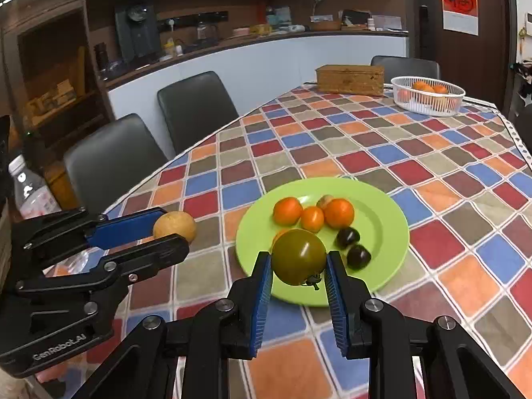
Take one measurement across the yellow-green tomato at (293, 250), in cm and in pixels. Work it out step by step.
Physical size: about 2.4 cm
Endpoints: (283, 233), (309, 276)
Size in the image = sqrt((309 - 283)^2 + (276 - 233)^2) = 50 px
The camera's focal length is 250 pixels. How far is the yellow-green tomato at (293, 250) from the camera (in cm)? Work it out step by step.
Distance = focal length * physical size / size in the image = 250 * 2.4 / 50 = 12.0 cm
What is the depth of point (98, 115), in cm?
91.6
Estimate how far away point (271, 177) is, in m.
0.451
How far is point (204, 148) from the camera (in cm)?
60.3
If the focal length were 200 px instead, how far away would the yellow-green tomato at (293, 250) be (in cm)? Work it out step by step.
Distance = focal length * physical size / size in the image = 200 * 2.4 / 50 = 9.6 cm
